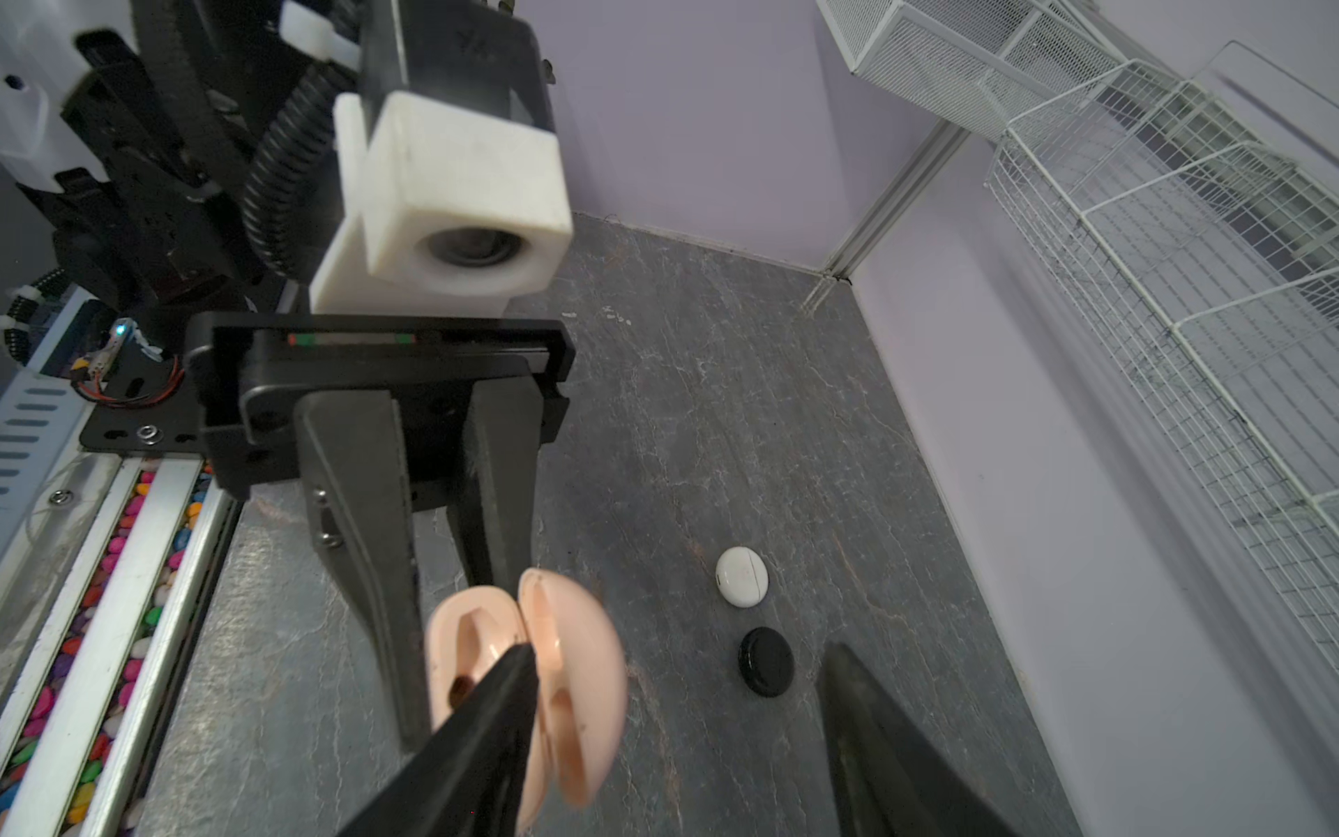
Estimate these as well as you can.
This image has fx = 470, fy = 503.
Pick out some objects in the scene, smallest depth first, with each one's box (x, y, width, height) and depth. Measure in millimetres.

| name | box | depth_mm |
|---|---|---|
| black round disc | [739, 626, 55, 72] | 392 |
| white round disc | [716, 546, 52, 62] | 420 |

